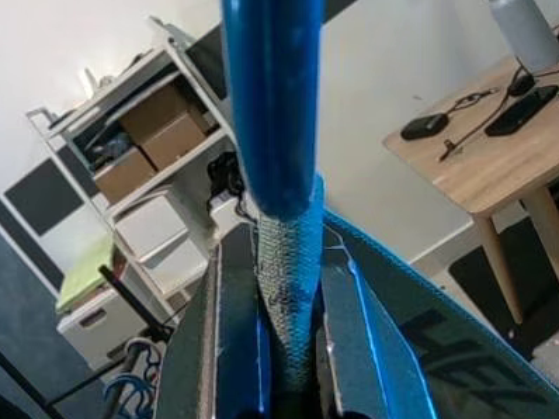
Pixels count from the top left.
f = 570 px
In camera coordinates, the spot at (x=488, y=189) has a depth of 42 inches.
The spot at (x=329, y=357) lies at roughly 3 inches from the camera.
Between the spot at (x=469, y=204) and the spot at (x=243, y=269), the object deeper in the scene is the spot at (x=469, y=204).
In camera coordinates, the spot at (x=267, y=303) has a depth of 3 inches.
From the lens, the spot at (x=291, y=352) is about 3 inches away.
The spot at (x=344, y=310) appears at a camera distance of 3 inches.
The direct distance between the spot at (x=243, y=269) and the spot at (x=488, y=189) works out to 42 inches.
